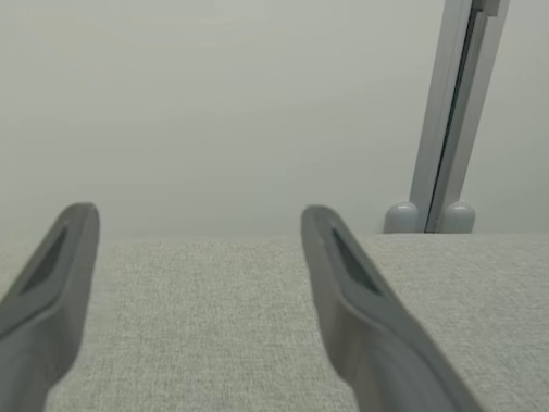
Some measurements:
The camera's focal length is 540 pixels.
Looking at this photo, what's the depth of the surface at x=406, y=358?
A: 322 mm
B: 156 mm
C: 76 mm
D: 663 mm
Answer:
C: 76 mm
How far from the camera would you say the surface at x=526, y=180 is?
A: 699 mm
B: 1230 mm
Answer:
A: 699 mm
The surface at x=224, y=172 to the surface at x=406, y=358, how far?
A: 328 mm
B: 584 mm
Answer:
B: 584 mm
